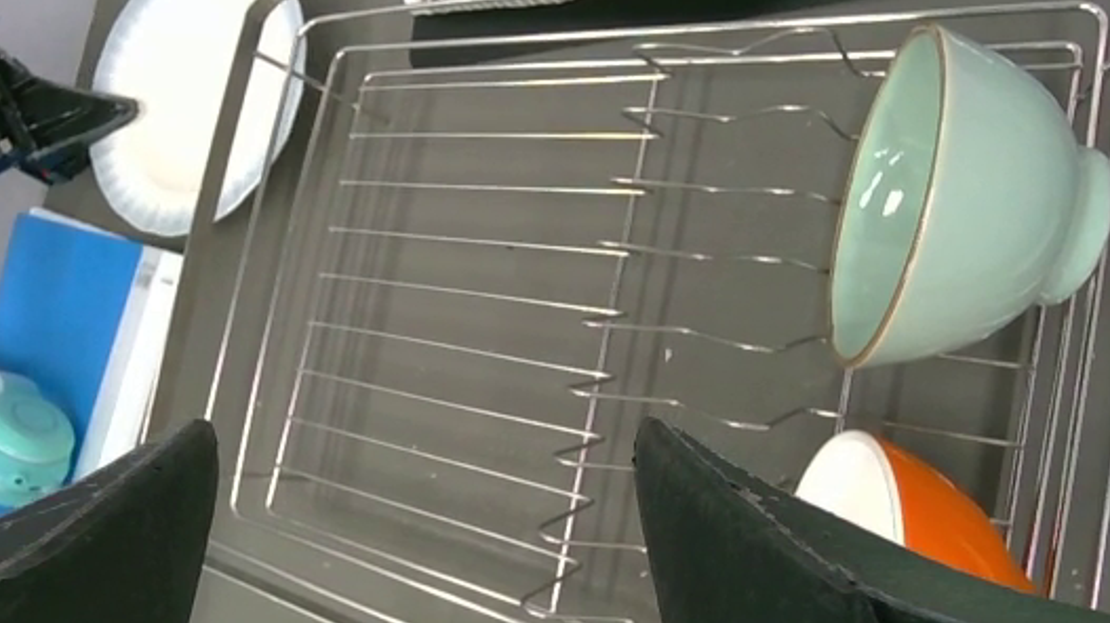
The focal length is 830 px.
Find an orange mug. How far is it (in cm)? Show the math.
Pixel: (860, 478)
Edge pixels: (816, 457), (1005, 545)
Size in the image = √((1005 - 816)² + (545 - 457)²) = 208 px
Physical size ≈ 6.8 cm
Distance from the camera = focal length · physical size / size in the image = 830 · 6.8 / 208 = 27.1 cm
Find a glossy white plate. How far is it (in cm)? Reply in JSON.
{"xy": [167, 53], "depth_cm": 62.8}
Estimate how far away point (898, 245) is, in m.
0.31
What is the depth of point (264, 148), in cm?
54.0
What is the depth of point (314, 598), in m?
0.50
